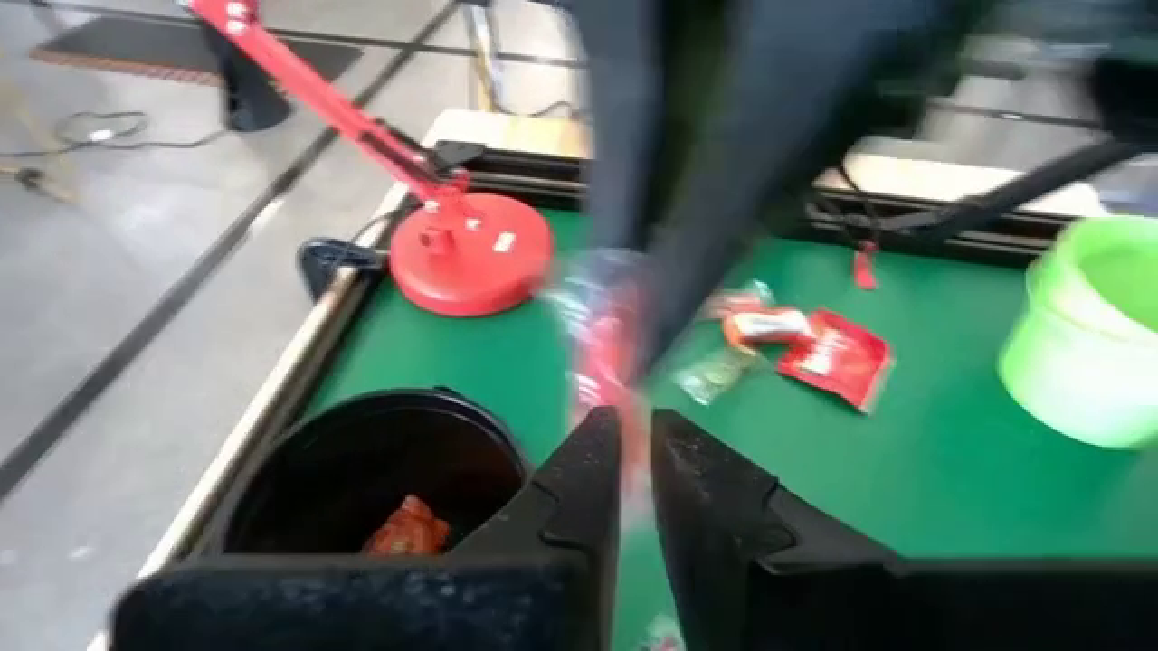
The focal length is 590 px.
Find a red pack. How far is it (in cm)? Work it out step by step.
Pixel: (842, 362)
Edge pixels: (802, 340), (884, 379)
Span in pixels = √((884 - 802)² + (379 - 340)²) = 91 px
Real span ≈ 7.0 cm
Depth = focal length × real span / span in pixels = 590 × 7.0 / 91 = 45.4 cm
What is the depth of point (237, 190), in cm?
203.2
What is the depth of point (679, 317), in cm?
10.9
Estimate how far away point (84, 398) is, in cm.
144.3
